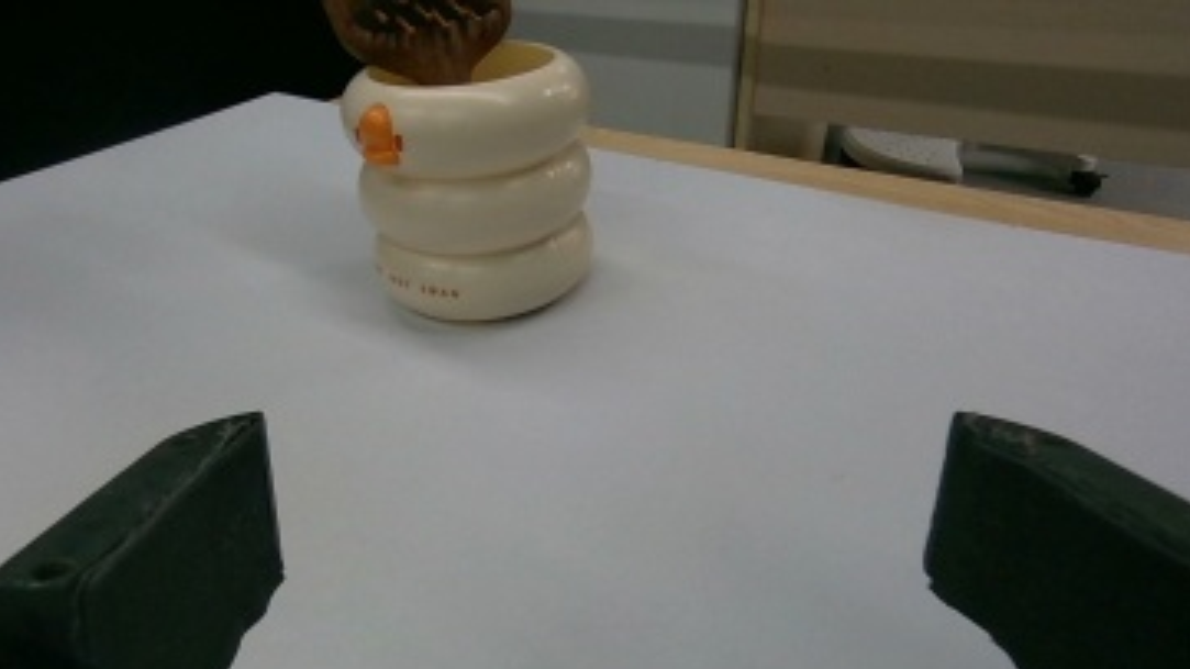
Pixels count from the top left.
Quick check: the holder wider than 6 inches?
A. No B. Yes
A
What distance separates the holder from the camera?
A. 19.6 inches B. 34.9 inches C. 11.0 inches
C
